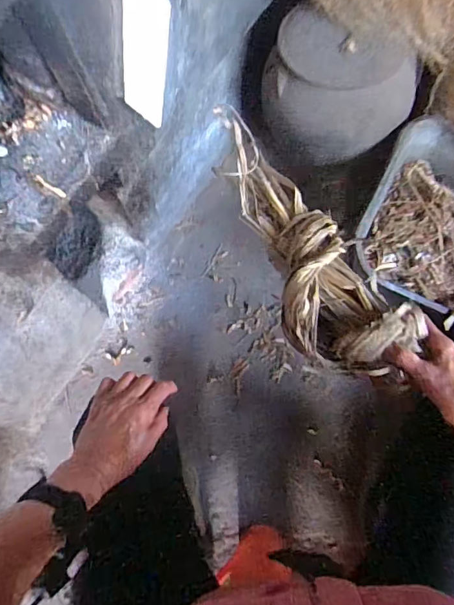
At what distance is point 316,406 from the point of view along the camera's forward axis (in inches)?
37.46

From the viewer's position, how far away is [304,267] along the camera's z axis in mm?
571

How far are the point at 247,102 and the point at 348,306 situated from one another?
2.425 ft

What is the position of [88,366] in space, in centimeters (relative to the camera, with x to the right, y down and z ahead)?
(-28.7, 12.6, 103.0)

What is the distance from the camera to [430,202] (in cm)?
94.4

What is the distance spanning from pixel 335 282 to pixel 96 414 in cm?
33.6

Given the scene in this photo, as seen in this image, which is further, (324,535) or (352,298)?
(324,535)

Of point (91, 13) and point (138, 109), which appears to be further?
point (138, 109)

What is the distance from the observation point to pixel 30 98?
2.195 feet

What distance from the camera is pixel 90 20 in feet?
1.669

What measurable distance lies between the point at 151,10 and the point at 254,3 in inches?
14.88

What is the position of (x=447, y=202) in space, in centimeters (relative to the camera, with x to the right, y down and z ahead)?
(48.0, -21.9, 93.3)

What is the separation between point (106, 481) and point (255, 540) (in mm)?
479

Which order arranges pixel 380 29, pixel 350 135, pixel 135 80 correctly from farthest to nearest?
pixel 350 135 → pixel 380 29 → pixel 135 80

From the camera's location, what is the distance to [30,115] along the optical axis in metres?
0.674

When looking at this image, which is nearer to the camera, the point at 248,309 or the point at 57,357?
the point at 57,357

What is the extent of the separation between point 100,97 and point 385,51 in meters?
0.555

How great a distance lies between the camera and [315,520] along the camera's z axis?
0.893 m

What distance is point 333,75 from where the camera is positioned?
2.643 ft

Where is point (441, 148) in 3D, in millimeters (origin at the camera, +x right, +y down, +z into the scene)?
(503, -362, 991)

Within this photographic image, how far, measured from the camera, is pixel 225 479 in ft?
3.089

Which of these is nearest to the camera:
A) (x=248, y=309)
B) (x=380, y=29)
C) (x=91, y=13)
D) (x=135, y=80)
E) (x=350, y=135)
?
(x=91, y=13)

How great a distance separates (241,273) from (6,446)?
1.922 feet
